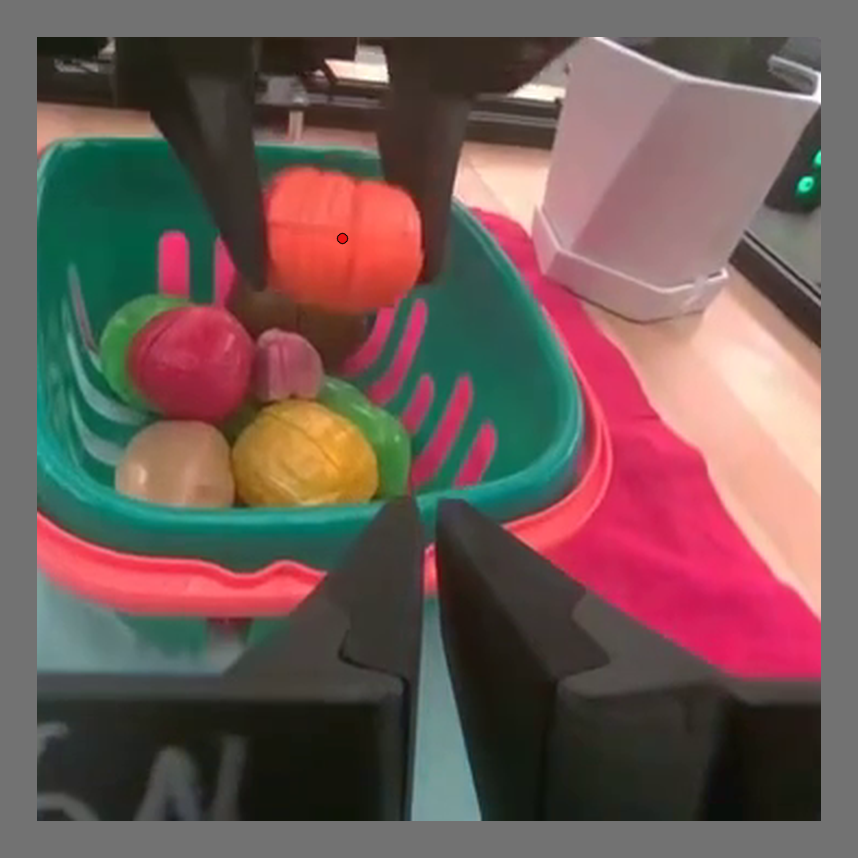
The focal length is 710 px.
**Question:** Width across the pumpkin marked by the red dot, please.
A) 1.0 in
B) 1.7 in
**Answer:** B)

